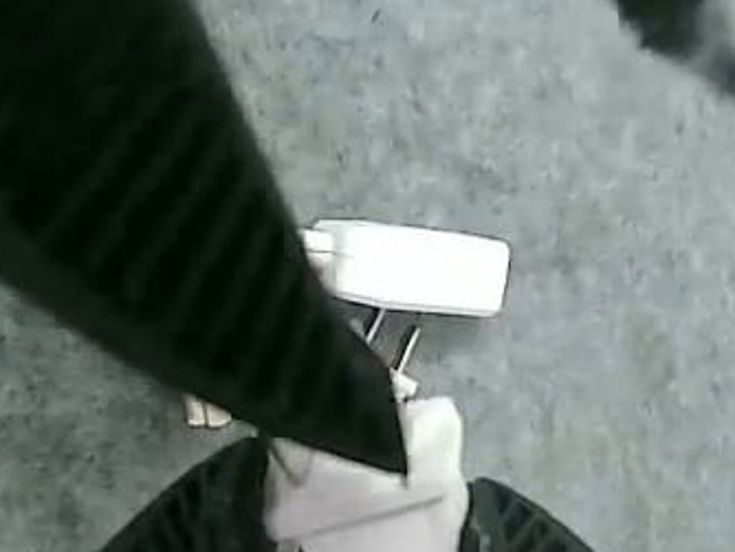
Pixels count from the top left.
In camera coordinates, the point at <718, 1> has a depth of 78 millimetres.
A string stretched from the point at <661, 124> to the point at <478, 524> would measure 268 millimetres.
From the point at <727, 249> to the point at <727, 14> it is 302 millimetres.
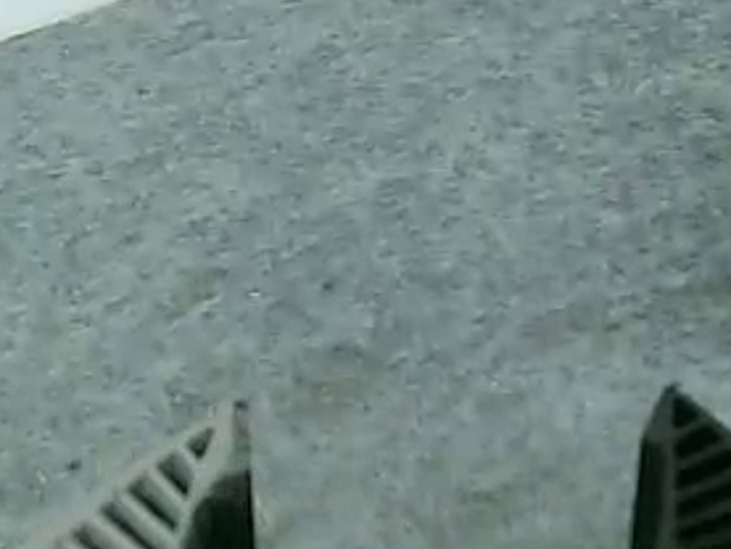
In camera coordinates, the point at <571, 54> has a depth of 367 millimetres.
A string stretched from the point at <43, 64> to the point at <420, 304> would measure 194 millimetres.
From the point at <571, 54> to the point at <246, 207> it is 113 millimetres.
